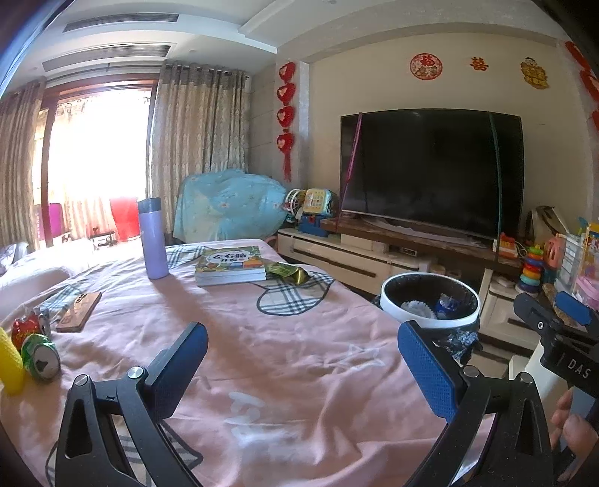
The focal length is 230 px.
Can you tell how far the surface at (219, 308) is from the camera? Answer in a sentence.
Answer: The distance between the camera and the surface at (219, 308) comes out to 15.1 inches.
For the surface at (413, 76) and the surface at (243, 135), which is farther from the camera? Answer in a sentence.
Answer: Of the surface at (413, 76) and the surface at (243, 135), the one sitting further away is the surface at (243, 135).
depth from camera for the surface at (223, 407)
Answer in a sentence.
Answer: The estimated depth of the surface at (223, 407) from the camera is 7.5 inches.
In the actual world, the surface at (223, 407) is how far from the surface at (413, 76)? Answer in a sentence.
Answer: The distance separating the surface at (223, 407) and the surface at (413, 76) is roughly 71.2 inches.
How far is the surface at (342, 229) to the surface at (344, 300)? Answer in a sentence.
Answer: The surface at (342, 229) and the surface at (344, 300) sit about 40.8 inches from each other.
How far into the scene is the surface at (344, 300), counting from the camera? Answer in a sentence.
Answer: The distance between the lens and the surface at (344, 300) is 15.9 inches.
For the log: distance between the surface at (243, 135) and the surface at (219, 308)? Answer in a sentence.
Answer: From the surface at (243, 135) to the surface at (219, 308) it is 99.2 inches.
